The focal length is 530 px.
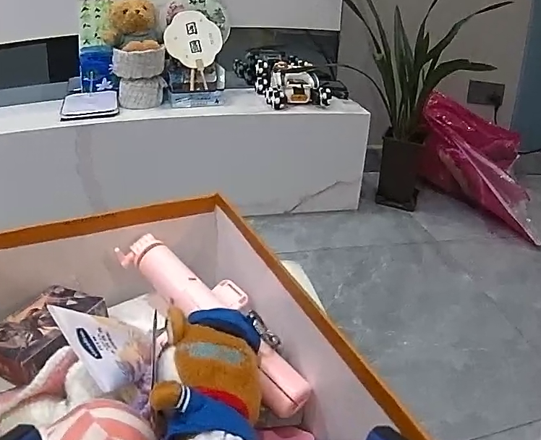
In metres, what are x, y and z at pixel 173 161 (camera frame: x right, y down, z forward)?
(-0.246, -0.154, 1.379)

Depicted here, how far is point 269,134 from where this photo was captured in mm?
1421

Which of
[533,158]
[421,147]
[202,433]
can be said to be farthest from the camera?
[533,158]

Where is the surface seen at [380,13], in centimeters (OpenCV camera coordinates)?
(35.7, -65.8, 161.1)

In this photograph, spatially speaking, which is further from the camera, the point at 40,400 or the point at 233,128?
the point at 233,128

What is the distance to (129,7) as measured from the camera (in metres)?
1.318

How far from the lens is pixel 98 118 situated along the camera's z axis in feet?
4.288

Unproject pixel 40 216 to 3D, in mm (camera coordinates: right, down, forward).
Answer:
(-599, -20, 1335)

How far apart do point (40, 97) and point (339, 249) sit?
0.963 meters

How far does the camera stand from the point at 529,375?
102.1 cm

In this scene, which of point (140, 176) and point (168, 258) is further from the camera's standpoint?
point (140, 176)

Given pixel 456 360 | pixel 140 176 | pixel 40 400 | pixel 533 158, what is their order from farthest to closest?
pixel 533 158 → pixel 140 176 → pixel 456 360 → pixel 40 400

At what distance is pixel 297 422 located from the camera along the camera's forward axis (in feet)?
1.127

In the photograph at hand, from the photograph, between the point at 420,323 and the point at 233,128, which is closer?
the point at 420,323

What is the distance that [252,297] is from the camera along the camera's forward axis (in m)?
0.401

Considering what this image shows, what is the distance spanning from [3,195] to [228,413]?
48.39 inches

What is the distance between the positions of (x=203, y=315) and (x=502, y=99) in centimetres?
190.7

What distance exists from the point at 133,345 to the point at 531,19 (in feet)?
6.502

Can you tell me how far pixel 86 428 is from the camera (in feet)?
0.762

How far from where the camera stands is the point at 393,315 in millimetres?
1165

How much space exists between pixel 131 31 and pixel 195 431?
1.285m

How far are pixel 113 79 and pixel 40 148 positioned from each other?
0.322 m

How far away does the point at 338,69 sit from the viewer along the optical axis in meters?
1.676
